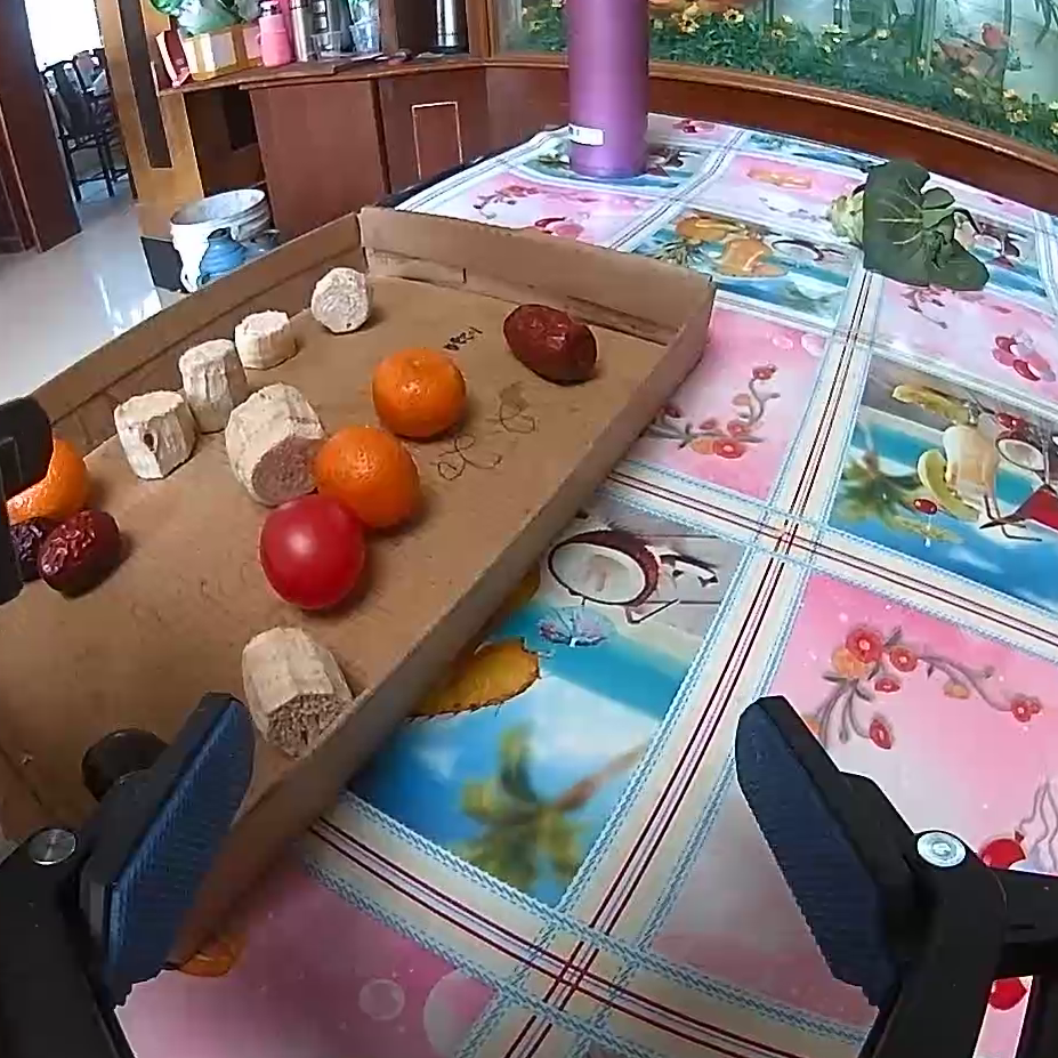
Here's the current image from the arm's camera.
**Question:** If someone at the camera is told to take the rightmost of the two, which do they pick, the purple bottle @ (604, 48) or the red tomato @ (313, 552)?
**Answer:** the purple bottle

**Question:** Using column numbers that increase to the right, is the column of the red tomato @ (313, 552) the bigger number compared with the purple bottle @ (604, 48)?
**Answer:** no

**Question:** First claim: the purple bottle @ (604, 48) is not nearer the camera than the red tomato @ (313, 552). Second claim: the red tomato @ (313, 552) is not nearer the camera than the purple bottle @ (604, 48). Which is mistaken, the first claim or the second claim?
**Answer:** the second claim

